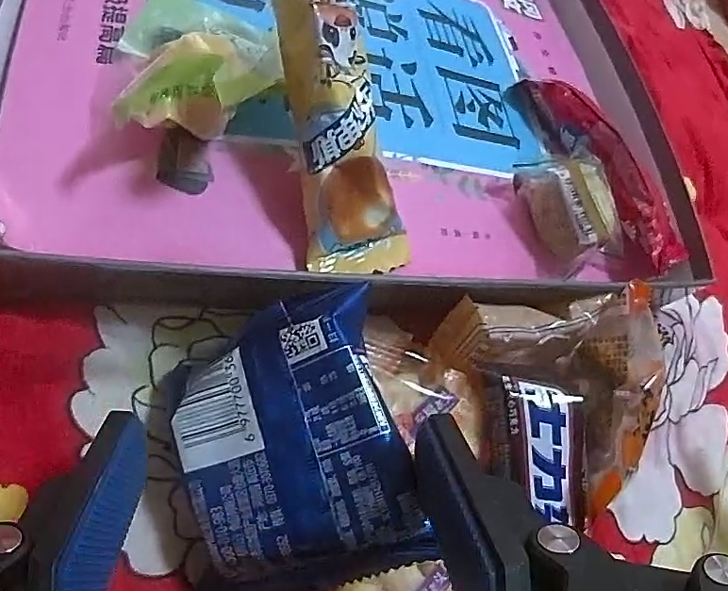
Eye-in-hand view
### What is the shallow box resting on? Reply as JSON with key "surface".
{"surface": "patterned fabric"}

### Measure the straight-line distance from the red wrapper near 610,157 to the yellow bar near 327,91.
14.7 centimetres

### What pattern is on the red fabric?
Large pale flowers

### Which of the red wrapper near 610,157 and the spot at 563,477 is the camera farther from?
the red wrapper near 610,157

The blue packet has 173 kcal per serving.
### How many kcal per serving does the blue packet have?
The blue packet has 173 kcal per serving.

### Work out whether the spot at 633,172 or the blue packet near 299,459 is the more distant one.
the spot at 633,172

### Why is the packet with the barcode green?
It's blue, not green.

### camera to the yellow bar near 327,91 distance pls
15.9 centimetres

